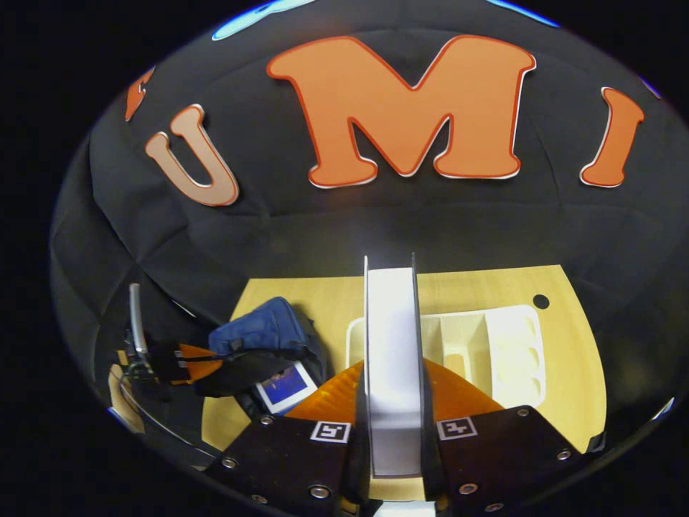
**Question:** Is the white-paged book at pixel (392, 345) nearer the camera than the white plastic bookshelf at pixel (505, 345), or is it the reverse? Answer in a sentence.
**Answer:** In the comparison between the white-paged book at pixel (392, 345) and the white plastic bookshelf at pixel (505, 345), the closer to the camera is the white-paged book.

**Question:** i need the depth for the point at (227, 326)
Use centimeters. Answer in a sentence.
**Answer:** Seen from the camera, the point at (227, 326) lies at a depth of 57.3 cm.

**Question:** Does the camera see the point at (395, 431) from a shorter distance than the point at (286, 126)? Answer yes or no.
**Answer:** yes

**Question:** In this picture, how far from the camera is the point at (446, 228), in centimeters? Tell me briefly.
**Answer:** The point at (446, 228) is at a depth of 43.8 cm.

